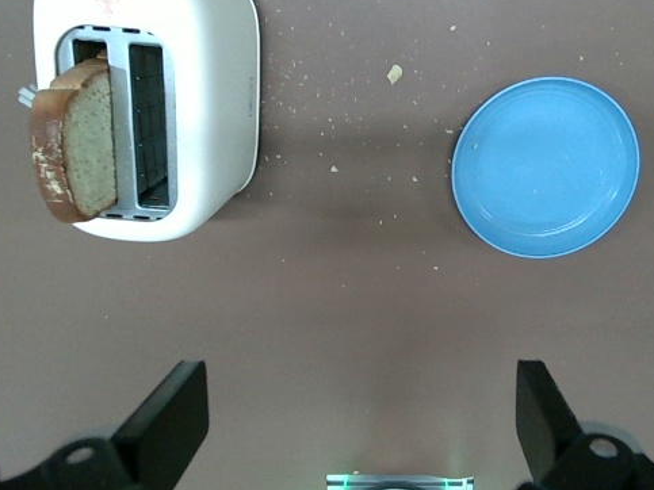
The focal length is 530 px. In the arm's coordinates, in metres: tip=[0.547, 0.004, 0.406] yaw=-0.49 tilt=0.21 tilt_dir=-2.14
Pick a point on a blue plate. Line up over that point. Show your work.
Blue plate: at (547, 153)
Where the gripper would land: (392, 116)
Gap right in the picture ≈ 0.166 m
Gap up in the picture ≈ -0.043 m
Picture right, in the arm's axes = (cos(yaw), sin(yaw)) = (cos(-0.49), sin(-0.49)) = (0.882, -0.471)
Picture up, in the arm's axes = (-sin(yaw), cos(yaw)) = (0.471, 0.882)
Move = gap right * picture right + gap up * picture up = 0.166 * (0.882, -0.471) + (-0.043) * (0.471, 0.882) = (0.126, -0.116) m
Goal = tip + move = (0.547, 0.004) + (0.126, -0.116) = (0.673, -0.112) m
Distance to move = sqrt(0.126^2 + (-0.116)^2) = 0.171 m
Lined up before moving (within 0.02 m)? 0.171 >= 0.02, so no
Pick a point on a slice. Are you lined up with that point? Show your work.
Slice: at (72, 113)
Where the gripper would land: (392, 116)
Gap right in the picture ≈ -0.207 m
Gap up in the picture ≈ 0.050 m
Picture right, in the arm's axes = (cos(yaw), sin(yaw)) = (cos(-0.49), sin(-0.49)) = (0.882, -0.471)
Picture up, in the arm's axes = (-sin(yaw), cos(yaw)) = (0.471, 0.882)
Move = gap right * picture right + gap up * picture up = -0.207 * (0.882, -0.471) + 0.050 * (0.471, 0.882) = (-0.159, 0.142) m
Goal = tip + move = (0.547, 0.004) + (-0.159, 0.142) = (0.388, 0.146) m
Distance to move = sqrt((-0.159)^2 + 0.142^2) = 0.213 m
Lined up (within 0.02 m)? 0.213 >= 0.02, so no
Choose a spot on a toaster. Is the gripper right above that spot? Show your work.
Toaster: at (171, 22)
Where the gripper would land: (392, 116)
Gap right in the picture ≈ -0.155 m
Gap up in the picture ≈ 0.104 m
Picture right, in the arm's axes = (cos(yaw), sin(yaw)) = (cos(-0.49), sin(-0.49)) = (0.882, -0.471)
Picture up, in the arm's axes = (-sin(yaw), cos(yaw)) = (0.471, 0.882)
Move = gap right * picture right + gap up * picture up = -0.155 * (0.882, -0.471) + 0.104 * (0.471, 0.882) = (-0.088, 0.165) m
Goal = tip + move = (0.547, 0.004) + (-0.088, 0.165) = (0.459, 0.169) m
Distance to move = sqrt((-0.088)^2 + 0.165^2) = 0.187 m
Lined up (within 0.02 m)? 0.187 >= 0.02, so no
